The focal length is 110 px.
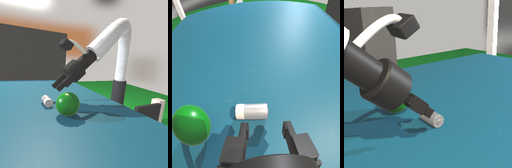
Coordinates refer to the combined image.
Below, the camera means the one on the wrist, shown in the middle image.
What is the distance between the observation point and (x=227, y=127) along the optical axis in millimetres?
175

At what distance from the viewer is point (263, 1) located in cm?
50.6

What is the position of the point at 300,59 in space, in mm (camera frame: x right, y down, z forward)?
(108, -61, 247)

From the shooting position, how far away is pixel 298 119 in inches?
6.84

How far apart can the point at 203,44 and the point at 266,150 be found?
340 millimetres

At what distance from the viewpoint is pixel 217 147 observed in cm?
15.7

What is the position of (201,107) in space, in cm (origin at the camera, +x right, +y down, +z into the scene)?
(-11.0, 4.6, 19.8)

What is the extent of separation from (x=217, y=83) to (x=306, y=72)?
0.640 ft

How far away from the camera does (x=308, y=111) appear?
180 millimetres

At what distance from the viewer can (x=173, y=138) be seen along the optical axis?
161mm

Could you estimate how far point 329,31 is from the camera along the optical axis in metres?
0.323

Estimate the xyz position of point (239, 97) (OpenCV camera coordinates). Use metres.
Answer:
(-0.031, 0.026, 0.205)

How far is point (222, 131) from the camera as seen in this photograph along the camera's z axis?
17.2 cm

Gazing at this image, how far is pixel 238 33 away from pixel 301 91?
0.257 m

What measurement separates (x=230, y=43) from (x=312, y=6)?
565 mm

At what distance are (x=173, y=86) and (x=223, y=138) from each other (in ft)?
0.643

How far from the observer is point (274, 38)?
0.296 meters
